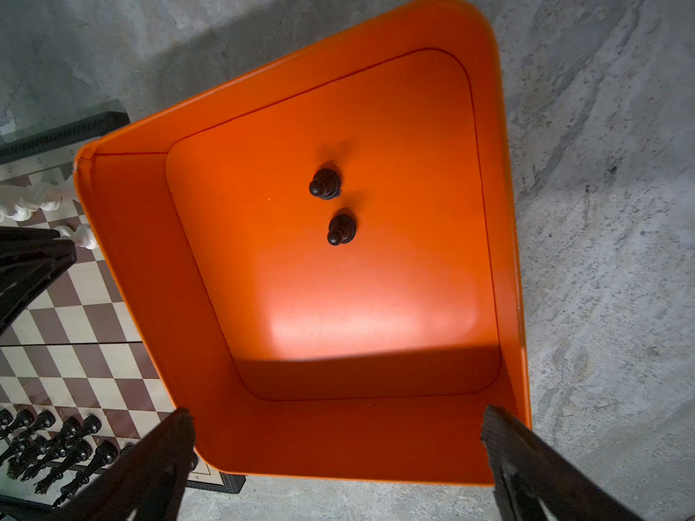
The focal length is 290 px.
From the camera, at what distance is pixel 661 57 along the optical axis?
12.4 centimetres

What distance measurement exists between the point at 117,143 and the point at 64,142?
88 millimetres

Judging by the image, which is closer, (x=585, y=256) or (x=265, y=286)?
(x=585, y=256)

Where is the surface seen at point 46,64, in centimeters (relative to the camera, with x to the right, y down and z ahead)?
(-19.4, -11.8, 18.0)

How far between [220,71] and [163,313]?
13.3 cm

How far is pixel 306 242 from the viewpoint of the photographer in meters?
0.178

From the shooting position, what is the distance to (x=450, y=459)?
0.150m

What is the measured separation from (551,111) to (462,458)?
6.29 inches

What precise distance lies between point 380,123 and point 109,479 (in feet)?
0.507

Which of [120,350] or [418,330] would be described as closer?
[418,330]

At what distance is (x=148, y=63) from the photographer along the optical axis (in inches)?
6.57

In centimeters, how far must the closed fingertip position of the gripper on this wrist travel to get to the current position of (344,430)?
10.2

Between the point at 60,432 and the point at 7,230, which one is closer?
the point at 7,230

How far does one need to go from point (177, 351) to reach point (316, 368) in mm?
89

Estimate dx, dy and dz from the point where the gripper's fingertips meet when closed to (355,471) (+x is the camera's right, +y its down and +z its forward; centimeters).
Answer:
(0.8, 5.5, 6.1)

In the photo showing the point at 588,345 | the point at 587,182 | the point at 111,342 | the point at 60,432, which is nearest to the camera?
the point at 587,182

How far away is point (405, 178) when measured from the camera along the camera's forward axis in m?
0.155

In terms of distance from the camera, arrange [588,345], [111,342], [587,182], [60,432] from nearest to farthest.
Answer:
1. [587,182]
2. [588,345]
3. [111,342]
4. [60,432]

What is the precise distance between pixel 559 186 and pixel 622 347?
9.2cm

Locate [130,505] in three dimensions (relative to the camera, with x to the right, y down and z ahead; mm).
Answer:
(-47, 49, 62)

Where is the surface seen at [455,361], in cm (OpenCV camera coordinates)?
(6.5, 5.8, 18.3)

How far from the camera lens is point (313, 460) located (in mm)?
168

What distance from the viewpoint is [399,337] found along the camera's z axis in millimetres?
185

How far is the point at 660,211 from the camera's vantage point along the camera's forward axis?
0.461 feet

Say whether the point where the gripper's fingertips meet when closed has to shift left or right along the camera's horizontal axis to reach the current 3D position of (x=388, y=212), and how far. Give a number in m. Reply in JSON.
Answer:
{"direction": "right", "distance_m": 0.027}

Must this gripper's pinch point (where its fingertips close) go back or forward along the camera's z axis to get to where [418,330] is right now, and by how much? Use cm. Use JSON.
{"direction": "forward", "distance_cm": 8.6}

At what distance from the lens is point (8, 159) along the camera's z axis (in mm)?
192
